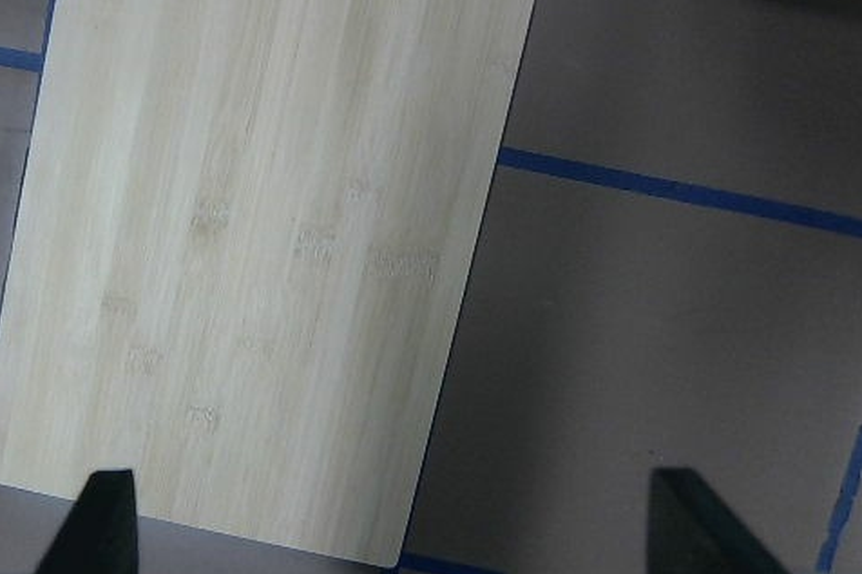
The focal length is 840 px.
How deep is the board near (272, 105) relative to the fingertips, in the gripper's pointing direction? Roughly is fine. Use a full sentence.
Moving straight along its axis, the tool tip reaches the level of the board near (272, 105) after 29 centimetres.

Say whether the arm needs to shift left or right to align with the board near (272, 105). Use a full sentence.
To bring the tool in line with the board near (272, 105), nudge it left.

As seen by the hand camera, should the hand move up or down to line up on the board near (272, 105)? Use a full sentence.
As shown by the wrist cam, the gripper reaches the board near (272, 105) in aim by moving up.

